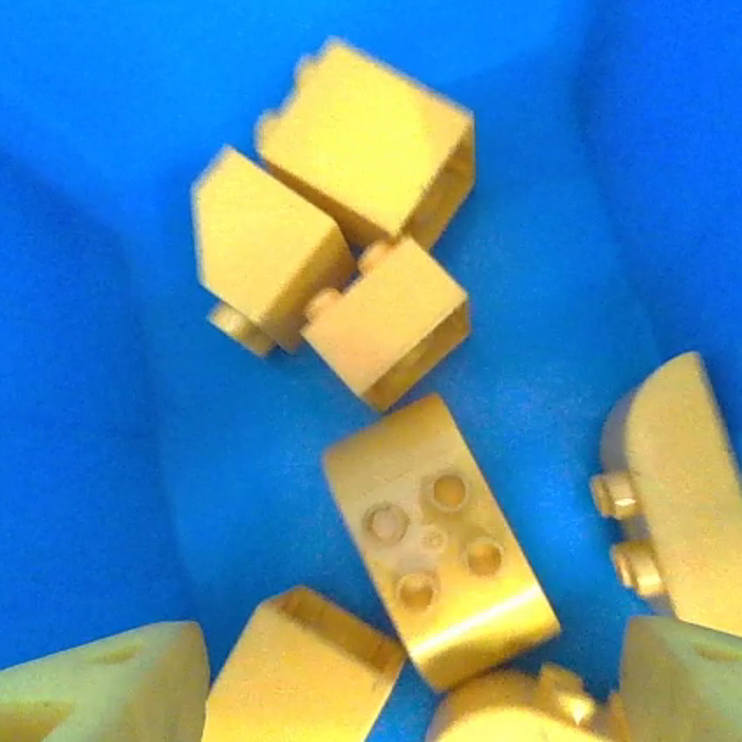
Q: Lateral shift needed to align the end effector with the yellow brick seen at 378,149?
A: Left 0.3 in.
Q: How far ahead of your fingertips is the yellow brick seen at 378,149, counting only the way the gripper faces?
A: 3.5 in.
